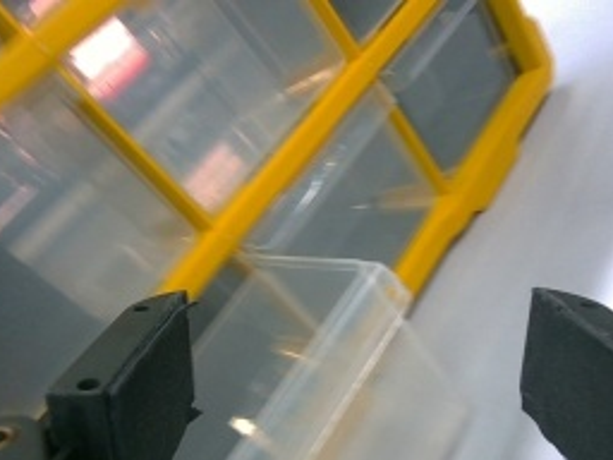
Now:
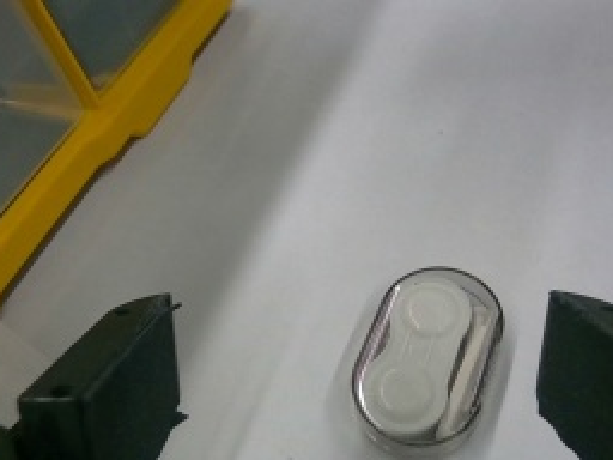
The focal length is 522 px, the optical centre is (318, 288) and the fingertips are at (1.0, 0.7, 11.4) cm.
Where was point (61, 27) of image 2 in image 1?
[421, 136]
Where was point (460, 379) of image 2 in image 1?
out of view
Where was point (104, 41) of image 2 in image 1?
[448, 142]
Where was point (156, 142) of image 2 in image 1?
[496, 213]
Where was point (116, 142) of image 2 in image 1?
[462, 218]
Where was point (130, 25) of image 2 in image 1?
[466, 125]
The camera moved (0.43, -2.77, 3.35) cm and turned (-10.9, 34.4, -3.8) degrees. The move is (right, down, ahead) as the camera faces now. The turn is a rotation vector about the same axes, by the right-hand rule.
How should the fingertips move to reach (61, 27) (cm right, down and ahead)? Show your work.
Same point in image 1: (421, 136)
Lens distortion: too large to triangulate
Depth by eye ~ 22.3 cm
Right of the camera ~ -11.1 cm
Down from the camera ~ -11.3 cm
Offset = (right, down, depth) - fingertips = (-11.1, -11.3, 22.3) - (1.0, 0.7, 11.4) = (-12.1, -12.0, 10.9) cm
Between the fingers? no
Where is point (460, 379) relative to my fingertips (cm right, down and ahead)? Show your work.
Same point in image 1: out of view, so can't triangulate
Depth by eye ~ 16.1 cm
Right of the camera = (x - centre x) * depth / focal length = (460 - 318) * 16.1 / 522 = 4.4 cm
Down from the camera = (y - centre y) * depth / focal length = (379 - 288) * 16.1 / 522 = 2.8 cm
Offset = (right, down, depth) - fingertips = (4.4, 2.8, 16.1) - (1.0, 0.7, 11.4) = (3.4, 2.1, 4.7) cm
Between the fingers? no
